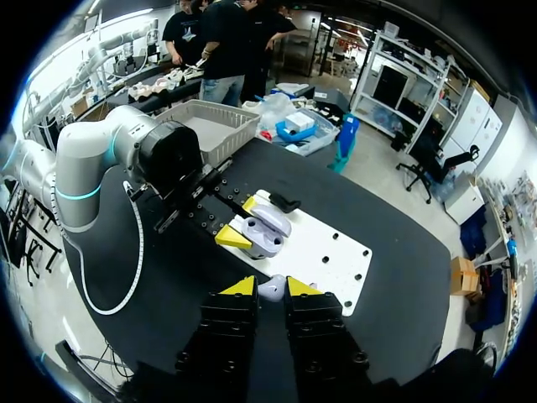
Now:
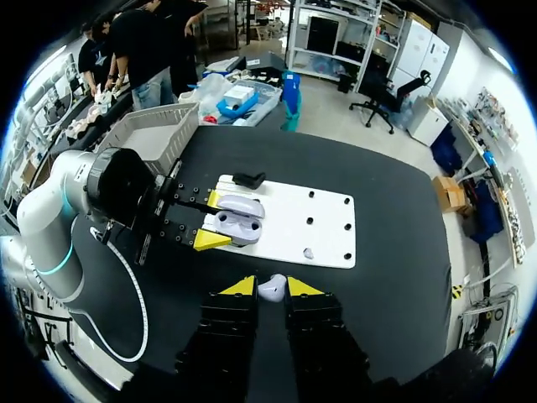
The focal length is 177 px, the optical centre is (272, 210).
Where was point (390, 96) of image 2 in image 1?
[437, 165]
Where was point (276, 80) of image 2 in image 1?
[337, 119]
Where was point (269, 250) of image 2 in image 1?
[278, 272]
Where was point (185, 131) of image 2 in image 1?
[241, 137]
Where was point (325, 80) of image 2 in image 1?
[382, 133]
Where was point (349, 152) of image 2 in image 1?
[383, 208]
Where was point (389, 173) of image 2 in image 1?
[413, 239]
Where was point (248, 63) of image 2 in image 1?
[316, 94]
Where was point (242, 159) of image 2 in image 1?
[283, 182]
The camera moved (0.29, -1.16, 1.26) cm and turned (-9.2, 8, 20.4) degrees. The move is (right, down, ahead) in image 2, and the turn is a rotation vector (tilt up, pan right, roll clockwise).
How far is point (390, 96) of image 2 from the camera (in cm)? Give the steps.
In image 1: (437, 165)
Lens distortion: too large to triangulate
Estimated depth ≈ 156.2 cm
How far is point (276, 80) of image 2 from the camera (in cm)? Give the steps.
In image 1: (337, 119)
Lens distortion: too large to triangulate
Estimated depth ≈ 101.0 cm
